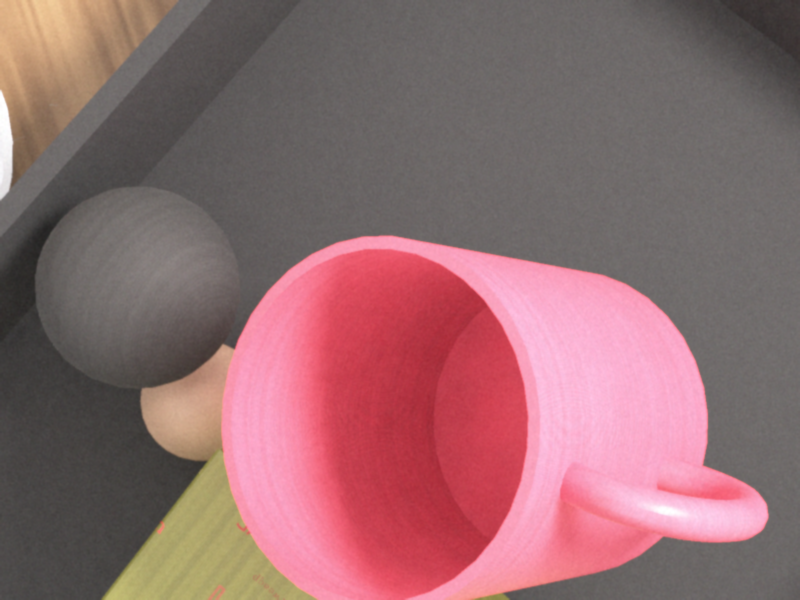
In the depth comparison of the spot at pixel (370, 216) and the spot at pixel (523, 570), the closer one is the spot at pixel (523, 570).
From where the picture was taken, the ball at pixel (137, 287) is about 44.7 cm away.
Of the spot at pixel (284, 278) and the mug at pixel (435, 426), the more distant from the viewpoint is the mug at pixel (435, 426).
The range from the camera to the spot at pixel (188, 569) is 44.1 cm.
